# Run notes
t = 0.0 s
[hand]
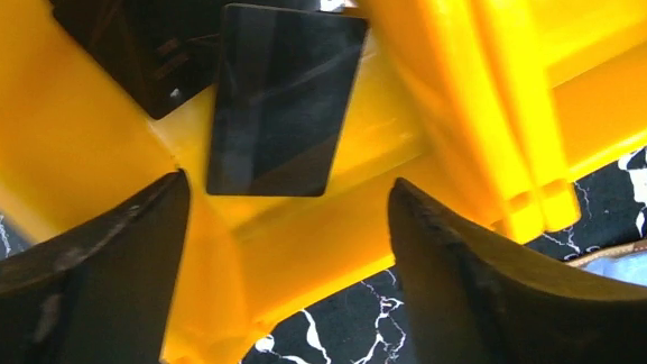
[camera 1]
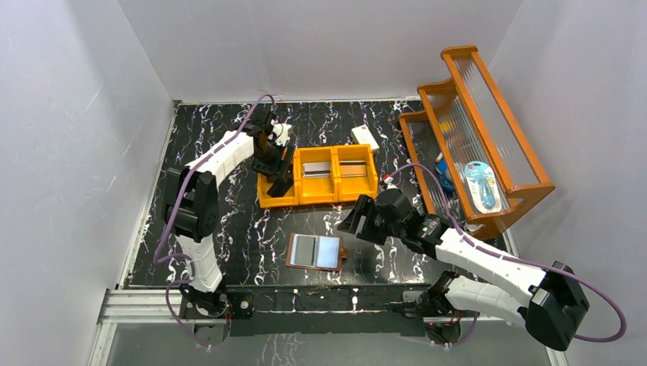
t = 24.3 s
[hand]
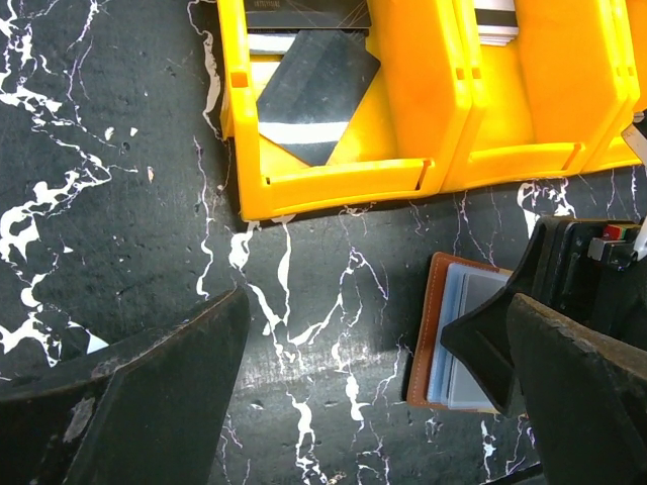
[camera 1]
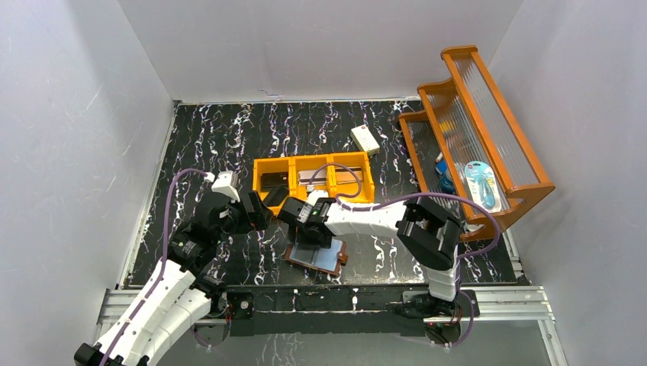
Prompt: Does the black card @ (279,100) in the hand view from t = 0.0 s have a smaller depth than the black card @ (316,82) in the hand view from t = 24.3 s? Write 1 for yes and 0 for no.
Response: 1

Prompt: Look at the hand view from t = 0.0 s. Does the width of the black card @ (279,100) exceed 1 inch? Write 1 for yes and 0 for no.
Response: 1

